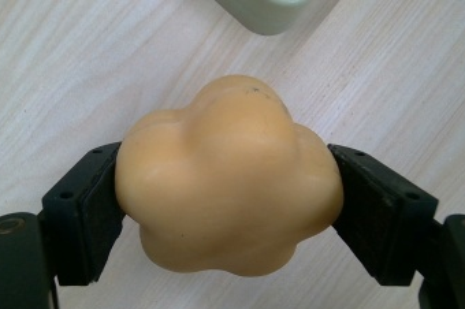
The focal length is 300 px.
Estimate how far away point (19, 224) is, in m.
0.068
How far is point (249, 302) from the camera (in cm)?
17.5
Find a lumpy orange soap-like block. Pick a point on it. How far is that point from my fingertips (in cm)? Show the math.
Where the fingertips would meet: at (233, 181), depth ≈ 11.2 cm
Lumpy orange soap-like block: at (229, 189), depth ≈ 7.3 cm
Forward = object depth - fingertip depth = 7.3 - 11.2 = -3.9 cm
Right of the fingertips ≈ -0.5 cm
Down from the fingertips ≈ 0.0 cm
Total distance = sqrt(forward^2 + right^2 + down^2) = sqrt((-3.9)^2 + (-0.5)^2 + 0.0^2) = 3.9 cm
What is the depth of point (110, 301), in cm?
16.7
